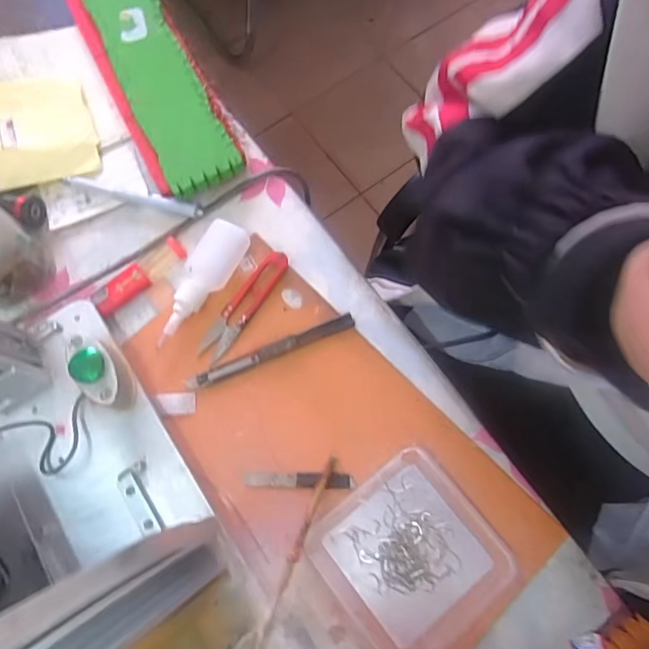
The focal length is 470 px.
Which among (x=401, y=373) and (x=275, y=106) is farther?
(x=275, y=106)

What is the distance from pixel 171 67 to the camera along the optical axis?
0.43 metres

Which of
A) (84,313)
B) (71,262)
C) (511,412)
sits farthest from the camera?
(511,412)

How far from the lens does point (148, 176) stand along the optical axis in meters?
0.42

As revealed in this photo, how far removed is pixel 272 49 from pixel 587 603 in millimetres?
1442

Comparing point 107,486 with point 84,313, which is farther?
point 84,313

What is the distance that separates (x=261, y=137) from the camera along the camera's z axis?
1291 millimetres

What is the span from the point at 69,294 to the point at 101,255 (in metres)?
0.05

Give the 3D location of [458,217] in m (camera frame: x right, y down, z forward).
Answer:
(0.061, -0.049, 0.216)

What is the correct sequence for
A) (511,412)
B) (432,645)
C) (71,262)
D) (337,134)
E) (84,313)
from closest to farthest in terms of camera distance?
(432,645) → (84,313) → (71,262) → (511,412) → (337,134)

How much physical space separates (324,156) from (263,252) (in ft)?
3.10

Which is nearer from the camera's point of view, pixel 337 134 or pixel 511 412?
pixel 511 412

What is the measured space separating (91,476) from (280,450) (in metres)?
0.13

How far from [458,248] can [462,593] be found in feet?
0.77

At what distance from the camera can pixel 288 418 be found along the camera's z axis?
0.35 metres

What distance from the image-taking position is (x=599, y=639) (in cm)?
29.8

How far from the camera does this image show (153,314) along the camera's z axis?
0.39 meters

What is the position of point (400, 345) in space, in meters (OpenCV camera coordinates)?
(0.059, 0.016, 0.367)

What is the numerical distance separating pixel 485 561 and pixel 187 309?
0.28 m

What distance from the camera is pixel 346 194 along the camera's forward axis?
4.024 ft

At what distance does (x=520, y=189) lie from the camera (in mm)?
195

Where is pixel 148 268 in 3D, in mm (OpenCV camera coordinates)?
(-147, -47, 393)

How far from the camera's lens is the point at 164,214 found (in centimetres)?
40.6
